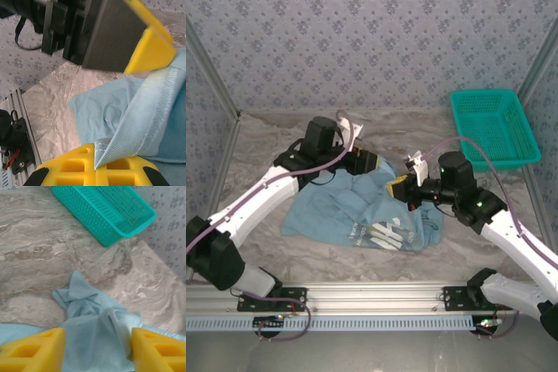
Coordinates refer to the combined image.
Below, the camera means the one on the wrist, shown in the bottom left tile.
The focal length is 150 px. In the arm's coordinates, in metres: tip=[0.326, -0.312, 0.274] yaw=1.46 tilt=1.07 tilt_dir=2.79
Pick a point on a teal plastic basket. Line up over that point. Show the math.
Teal plastic basket: pixel (97, 225)
Spot straight below the gripper: (43, 363)
Gap right in the picture ≈ 0.082 m
Gap up in the picture ≈ 0.364 m
Picture right, in the arm's axes = (cos(yaw), sin(yaw)) = (cos(1.46), sin(1.46)) = (0.111, 0.994)
Picture up, in the arm's axes = (-sin(yaw), cos(yaw)) = (-0.994, 0.111)
Move = gap right × picture right + gap up × picture up = 0.082 × (0.111, 0.994) + 0.364 × (-0.994, 0.111) = (-0.353, 0.122) m
Goal = tip + move = (0.326, -0.312) + (-0.353, 0.122) = (-0.027, -0.190) m
Distance to move = √((-0.353)² + 0.122²) = 0.373 m
Lined up before the move (within 0.02 m)? 0.373 ≥ 0.02, so no
